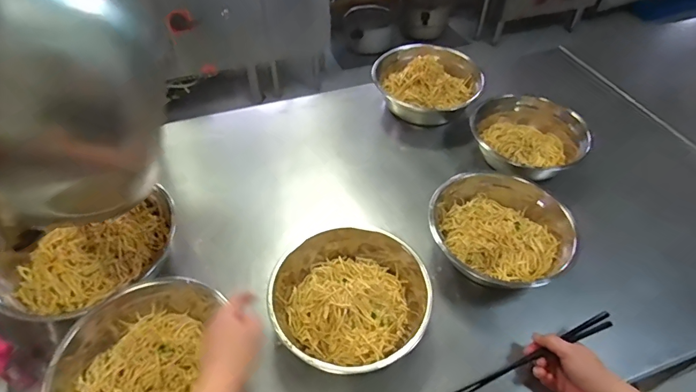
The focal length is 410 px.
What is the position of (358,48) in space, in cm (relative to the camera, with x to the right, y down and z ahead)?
(6.6, -92.7, 260.8)

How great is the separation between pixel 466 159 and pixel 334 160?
0.28 metres

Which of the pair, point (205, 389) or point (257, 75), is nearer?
point (205, 389)

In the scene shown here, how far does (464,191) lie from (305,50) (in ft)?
5.11

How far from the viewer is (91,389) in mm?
535

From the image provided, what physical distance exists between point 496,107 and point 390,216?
36.5cm

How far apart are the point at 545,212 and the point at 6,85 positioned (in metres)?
0.77

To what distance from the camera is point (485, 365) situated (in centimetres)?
58.4

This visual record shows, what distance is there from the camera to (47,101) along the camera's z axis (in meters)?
0.43

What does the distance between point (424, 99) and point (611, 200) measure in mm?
442

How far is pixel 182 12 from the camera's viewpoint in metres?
1.64

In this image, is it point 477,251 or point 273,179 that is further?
point 273,179

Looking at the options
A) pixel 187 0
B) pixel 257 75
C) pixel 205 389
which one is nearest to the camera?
pixel 205 389

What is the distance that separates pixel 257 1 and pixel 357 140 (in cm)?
111.7

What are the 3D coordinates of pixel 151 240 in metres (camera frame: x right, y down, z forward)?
(-0.331, 0.075, 0.701)

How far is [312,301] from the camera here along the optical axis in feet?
2.02

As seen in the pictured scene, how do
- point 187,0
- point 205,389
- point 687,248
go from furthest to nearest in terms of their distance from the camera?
point 187,0 → point 687,248 → point 205,389

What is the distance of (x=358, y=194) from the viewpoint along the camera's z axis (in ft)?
2.74

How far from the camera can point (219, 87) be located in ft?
6.83

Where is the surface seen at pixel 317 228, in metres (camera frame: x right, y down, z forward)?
(-0.061, 0.065, 0.835)

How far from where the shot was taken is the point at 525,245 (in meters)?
0.68

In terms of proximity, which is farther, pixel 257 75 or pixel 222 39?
pixel 257 75

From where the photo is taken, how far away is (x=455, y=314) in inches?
24.86
